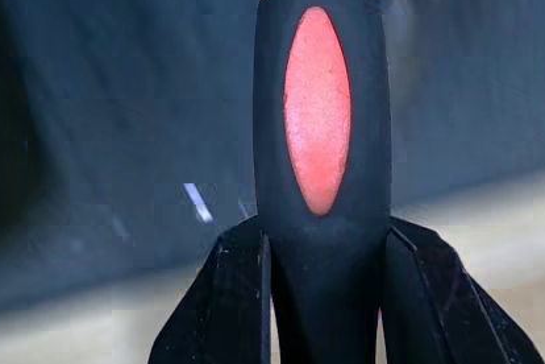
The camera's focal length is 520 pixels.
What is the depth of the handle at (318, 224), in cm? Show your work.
True size ≈ 2.2 cm
Endpoints: (262, 226), (389, 223)
Size in pixels = √((389 − 262)² + (226 − 223)²) = 127 px
Distance = focal length × true size ÷ size in pixels = 520 × 2.2 ÷ 127 = 9.0 cm
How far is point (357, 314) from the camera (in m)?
0.09
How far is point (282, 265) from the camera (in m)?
0.09
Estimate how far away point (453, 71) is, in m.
0.28
